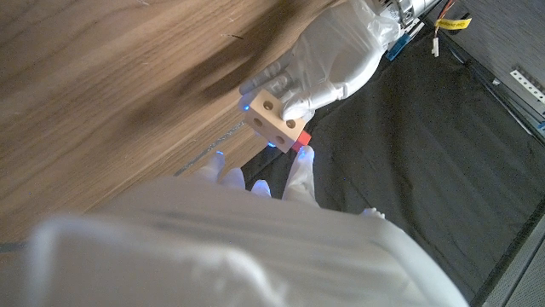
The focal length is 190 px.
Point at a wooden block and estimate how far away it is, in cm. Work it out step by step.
Position in the image: (281, 131)
Edges: (251, 103), (296, 138)
Apparent size = sqrt((296 - 251)**2 + (138 - 103)**2) = 57 px
True size ~ 6.6 cm
Depth = focal length * true size / apparent size = 190 * 6.6 / 57 = 22.0 cm
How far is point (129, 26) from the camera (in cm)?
16.1
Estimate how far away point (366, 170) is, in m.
0.70
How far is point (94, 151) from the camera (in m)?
0.23
